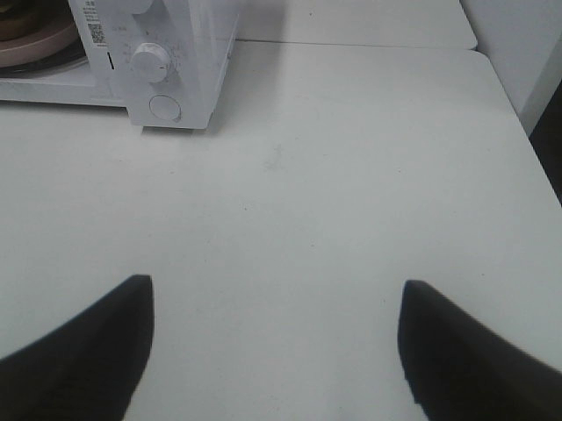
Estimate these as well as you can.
**how far is the microwave at (189, 53) away from the gripper tips
[1] 22.9 inches
[2] 15.2 inches**
2

